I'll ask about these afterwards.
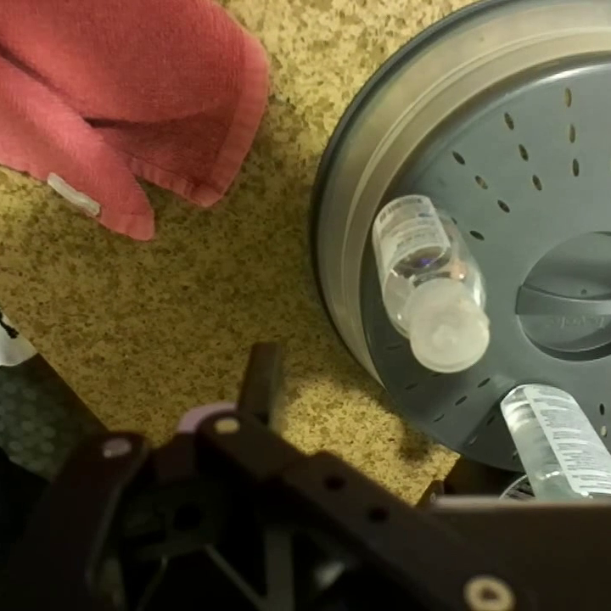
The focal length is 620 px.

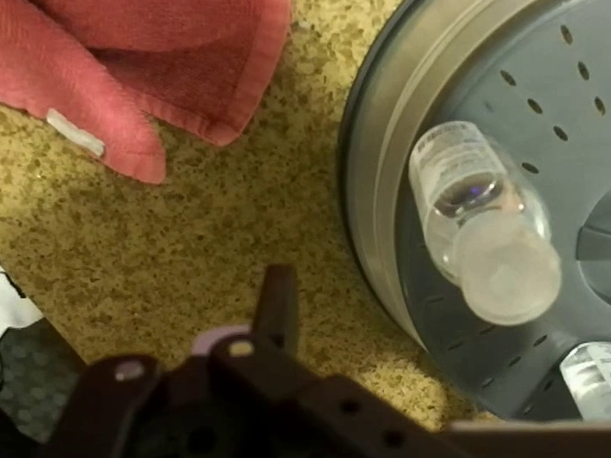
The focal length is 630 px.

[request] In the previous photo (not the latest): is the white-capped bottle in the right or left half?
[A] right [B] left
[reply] [A] right
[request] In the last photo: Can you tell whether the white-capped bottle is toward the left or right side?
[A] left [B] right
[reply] [B] right
